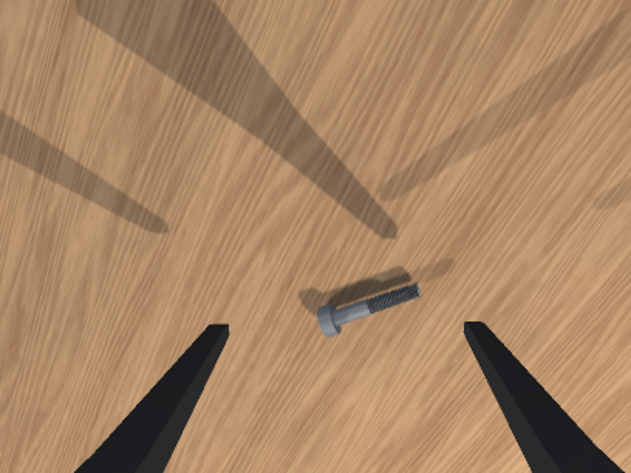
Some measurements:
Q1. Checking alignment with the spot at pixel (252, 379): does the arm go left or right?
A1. left

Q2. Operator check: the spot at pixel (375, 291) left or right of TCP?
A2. right

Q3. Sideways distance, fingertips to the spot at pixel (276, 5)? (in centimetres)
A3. left by 2.8 cm

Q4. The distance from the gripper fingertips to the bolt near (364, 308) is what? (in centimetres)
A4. ~3.2 cm

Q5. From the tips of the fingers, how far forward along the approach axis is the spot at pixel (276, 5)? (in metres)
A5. ~0.035 m

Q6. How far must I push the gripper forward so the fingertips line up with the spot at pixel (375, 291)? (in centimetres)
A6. ~4.0 cm

